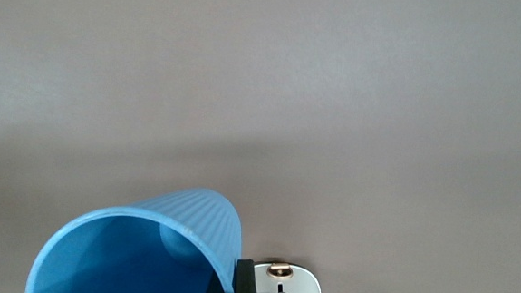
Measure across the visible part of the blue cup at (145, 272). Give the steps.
True size: about 8.0 cm
Opposite edges: (32, 266), (233, 277)
Apparent size = sqrt((233 - 32)^2 + (277 - 266)^2) = 201 px
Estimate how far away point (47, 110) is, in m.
0.552
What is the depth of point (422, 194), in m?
0.533
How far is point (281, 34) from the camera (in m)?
0.510
